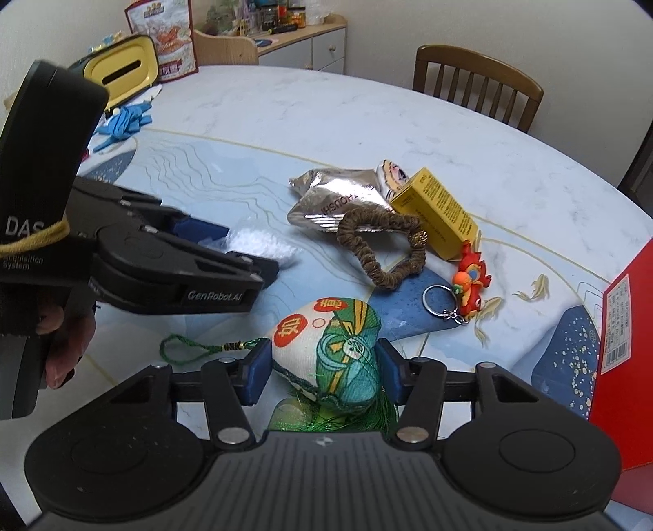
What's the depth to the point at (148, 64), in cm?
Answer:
46.6 centimeters
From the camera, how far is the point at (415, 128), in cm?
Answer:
38.4 centimeters
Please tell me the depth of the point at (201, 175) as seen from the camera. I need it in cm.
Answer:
31.3 centimeters
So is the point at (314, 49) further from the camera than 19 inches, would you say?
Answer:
Yes
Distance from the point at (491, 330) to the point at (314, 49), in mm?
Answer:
947 millimeters
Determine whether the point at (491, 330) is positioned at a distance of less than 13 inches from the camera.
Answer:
Yes
